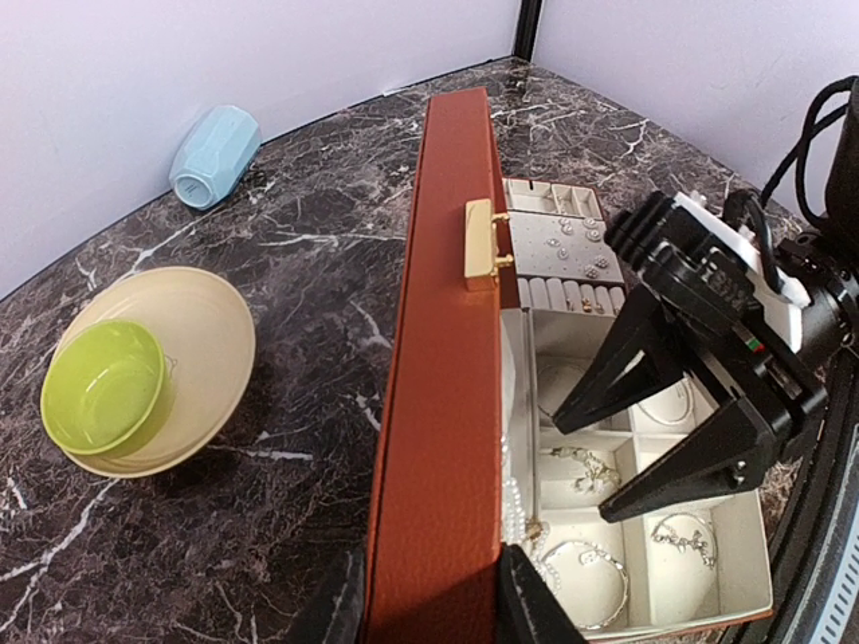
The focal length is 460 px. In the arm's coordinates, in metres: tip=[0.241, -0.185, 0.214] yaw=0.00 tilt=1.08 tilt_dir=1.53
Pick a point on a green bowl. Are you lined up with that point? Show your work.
Green bowl: pixel (105, 381)
Going straight down, the gripper lands at: (429, 567)
Gap right in the picture ≈ -0.247 m
Gap up in the picture ≈ 0.143 m
Picture right, in the arm's axes = (cos(yaw), sin(yaw)) = (cos(0.00), sin(0.00)) = (1.000, 0.000)
Picture up, in the arm's axes = (-sin(yaw), cos(yaw)) = (0.000, 1.000)
Move = gap right × picture right + gap up × picture up = -0.247 × (1.000, 0.000) + 0.143 × (0.000, 1.000) = (-0.247, 0.143) m
New position = tip + move = (0.241, -0.185) + (-0.247, 0.143) = (-0.006, -0.042) m
Length of the move = √((-0.247)² + 0.143²) = 0.285 m
Lined up (within 0.02 m)? 0.285 ≥ 0.02, so no
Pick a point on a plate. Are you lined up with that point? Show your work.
Plate: pixel (192, 309)
Going straight down, the gripper lands at: (429, 567)
Gap right in the picture ≈ -0.189 m
Gap up in the picture ≈ 0.225 m
Picture right, in the arm's axes = (cos(yaw), sin(yaw)) = (cos(0.00), sin(0.00)) = (1.000, 0.000)
Picture up, in the arm's axes = (-sin(yaw), cos(yaw)) = (0.000, 1.000)
Move = gap right × picture right + gap up × picture up = -0.189 × (1.000, 0.000) + 0.225 × (0.000, 1.000) = (-0.189, 0.225) m
New position = tip + move = (0.241, -0.185) + (-0.189, 0.225) = (0.052, 0.040) m
Length of the move = √((-0.189)² + 0.225²) = 0.294 m
Lined up (within 0.02 m)? 0.294 ≥ 0.02, so no
